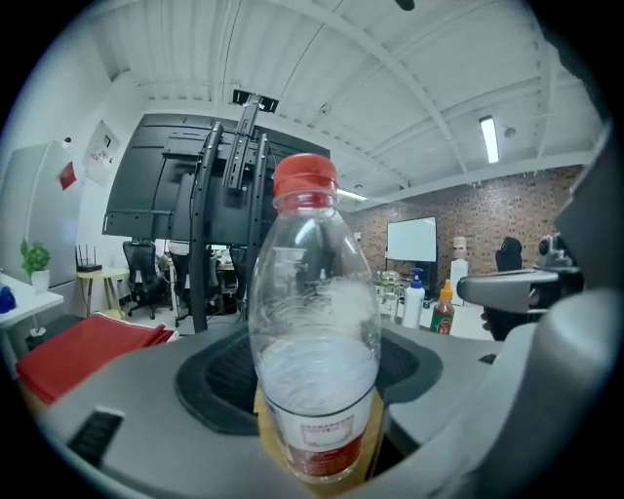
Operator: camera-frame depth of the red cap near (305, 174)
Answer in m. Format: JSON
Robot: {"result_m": 0.07}
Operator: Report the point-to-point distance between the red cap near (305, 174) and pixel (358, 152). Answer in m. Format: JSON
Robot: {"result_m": 3.40}
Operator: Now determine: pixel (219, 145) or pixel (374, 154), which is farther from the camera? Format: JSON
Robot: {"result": "pixel (374, 154)"}
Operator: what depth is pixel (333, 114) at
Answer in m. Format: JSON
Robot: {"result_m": 1.84}
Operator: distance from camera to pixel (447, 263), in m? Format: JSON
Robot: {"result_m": 2.82}
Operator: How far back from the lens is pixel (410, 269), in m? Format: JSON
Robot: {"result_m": 3.27}
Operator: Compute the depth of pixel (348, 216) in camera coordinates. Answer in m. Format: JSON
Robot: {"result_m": 5.92}
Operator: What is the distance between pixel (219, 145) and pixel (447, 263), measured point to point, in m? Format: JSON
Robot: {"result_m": 4.41}
